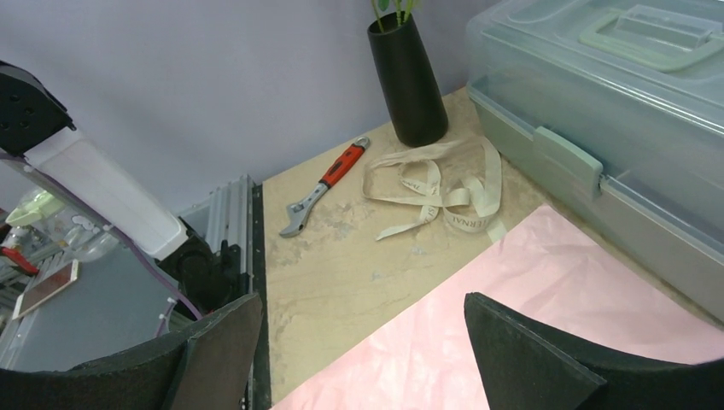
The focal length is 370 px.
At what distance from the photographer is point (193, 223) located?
79.3 centimetres

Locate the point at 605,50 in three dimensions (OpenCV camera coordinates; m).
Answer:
(0.227, -0.152, 0.350)

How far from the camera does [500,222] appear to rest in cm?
52.0

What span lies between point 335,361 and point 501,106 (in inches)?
15.73

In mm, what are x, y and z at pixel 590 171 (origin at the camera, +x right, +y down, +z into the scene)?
(223, -38, 368)

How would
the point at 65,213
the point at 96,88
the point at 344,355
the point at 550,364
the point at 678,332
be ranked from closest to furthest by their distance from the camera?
1. the point at 550,364
2. the point at 678,332
3. the point at 344,355
4. the point at 96,88
5. the point at 65,213

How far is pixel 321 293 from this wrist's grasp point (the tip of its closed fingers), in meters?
0.429

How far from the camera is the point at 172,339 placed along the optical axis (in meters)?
0.091

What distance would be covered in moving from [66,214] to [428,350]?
78.5cm

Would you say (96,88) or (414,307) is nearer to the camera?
(414,307)

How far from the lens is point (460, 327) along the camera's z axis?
1.471 ft

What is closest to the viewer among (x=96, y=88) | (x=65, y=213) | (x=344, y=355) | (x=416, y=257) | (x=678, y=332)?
(x=678, y=332)

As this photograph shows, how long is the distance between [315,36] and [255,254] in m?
0.406

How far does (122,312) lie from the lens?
2.244ft

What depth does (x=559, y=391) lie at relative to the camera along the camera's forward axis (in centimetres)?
7.6

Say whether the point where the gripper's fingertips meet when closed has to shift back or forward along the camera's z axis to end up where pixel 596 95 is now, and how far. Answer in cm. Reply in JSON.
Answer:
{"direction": "forward", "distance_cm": 19.5}

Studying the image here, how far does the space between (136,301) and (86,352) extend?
111mm

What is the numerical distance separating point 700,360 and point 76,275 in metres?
1.063

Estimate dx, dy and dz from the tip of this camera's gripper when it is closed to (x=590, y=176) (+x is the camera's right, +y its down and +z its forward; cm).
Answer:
(22.7, -7.0, 22.7)

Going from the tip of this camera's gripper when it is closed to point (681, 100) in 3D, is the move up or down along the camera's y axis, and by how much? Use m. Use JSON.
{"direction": "up", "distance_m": 0.121}

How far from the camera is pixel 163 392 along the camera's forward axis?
0.074 m

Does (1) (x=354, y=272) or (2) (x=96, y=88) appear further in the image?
(2) (x=96, y=88)

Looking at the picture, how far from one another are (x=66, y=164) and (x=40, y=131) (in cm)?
3.8

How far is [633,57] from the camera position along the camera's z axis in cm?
33.0

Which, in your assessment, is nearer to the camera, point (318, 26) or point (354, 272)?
point (354, 272)

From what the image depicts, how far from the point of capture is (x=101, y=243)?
0.824 meters

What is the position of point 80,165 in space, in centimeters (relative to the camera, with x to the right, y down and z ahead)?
(-31.7, -4.9, 40.3)
